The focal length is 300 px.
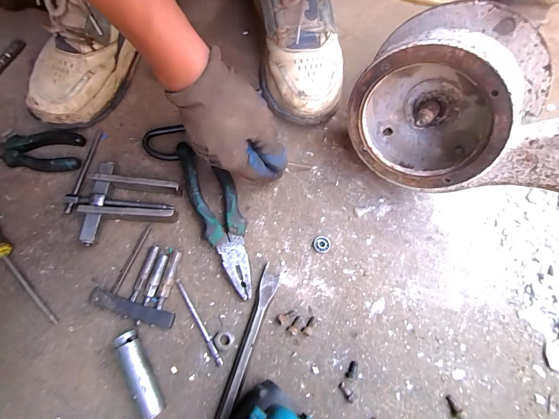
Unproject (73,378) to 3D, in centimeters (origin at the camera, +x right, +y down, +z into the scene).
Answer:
(-20.8, 17.0, 29.0)

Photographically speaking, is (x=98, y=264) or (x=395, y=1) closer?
(x=98, y=264)

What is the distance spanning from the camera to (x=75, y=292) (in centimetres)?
31.5

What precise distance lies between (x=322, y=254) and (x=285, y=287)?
58mm

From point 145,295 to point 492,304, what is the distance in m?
0.384

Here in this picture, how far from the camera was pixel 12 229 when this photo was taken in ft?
1.080

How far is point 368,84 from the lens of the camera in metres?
0.299

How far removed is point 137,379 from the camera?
0.274 metres

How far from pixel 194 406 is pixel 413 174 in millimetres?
326

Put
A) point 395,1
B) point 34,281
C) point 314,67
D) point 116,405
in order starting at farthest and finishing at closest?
point 395,1, point 314,67, point 34,281, point 116,405

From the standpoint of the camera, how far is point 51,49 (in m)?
0.352

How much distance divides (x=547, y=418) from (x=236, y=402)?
12.16 inches

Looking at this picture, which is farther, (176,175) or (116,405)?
(176,175)

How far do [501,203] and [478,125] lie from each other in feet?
0.451

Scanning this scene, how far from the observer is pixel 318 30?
374mm

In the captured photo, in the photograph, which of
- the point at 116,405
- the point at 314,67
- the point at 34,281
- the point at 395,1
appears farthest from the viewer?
the point at 395,1

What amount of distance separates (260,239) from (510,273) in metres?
0.292

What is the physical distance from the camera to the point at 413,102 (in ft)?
1.071

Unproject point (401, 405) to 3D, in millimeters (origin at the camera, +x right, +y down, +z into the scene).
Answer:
(121, 196, 309)

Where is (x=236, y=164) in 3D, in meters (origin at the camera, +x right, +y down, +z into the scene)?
(-0.042, -0.043, 0.288)

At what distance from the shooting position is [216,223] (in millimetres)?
332

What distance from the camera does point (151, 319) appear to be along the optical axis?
0.997 feet

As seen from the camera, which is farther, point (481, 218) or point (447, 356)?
point (481, 218)
